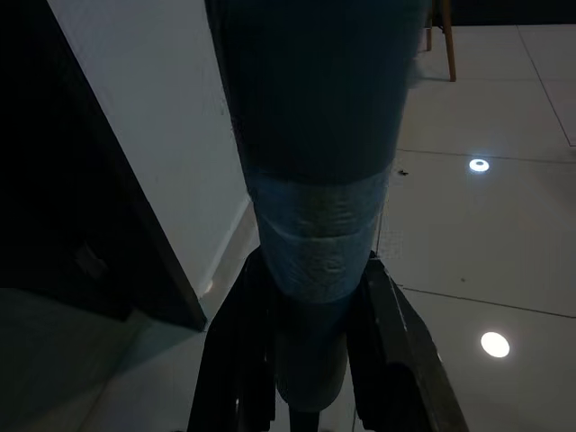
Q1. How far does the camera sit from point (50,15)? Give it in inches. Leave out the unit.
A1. 15.2

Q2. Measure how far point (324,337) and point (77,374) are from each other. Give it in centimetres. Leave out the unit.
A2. 93.3

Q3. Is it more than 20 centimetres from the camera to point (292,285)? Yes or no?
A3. no

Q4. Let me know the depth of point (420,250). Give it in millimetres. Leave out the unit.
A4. 913

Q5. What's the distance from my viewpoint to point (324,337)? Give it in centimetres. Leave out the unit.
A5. 8.0

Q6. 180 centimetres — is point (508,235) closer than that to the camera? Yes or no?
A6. yes

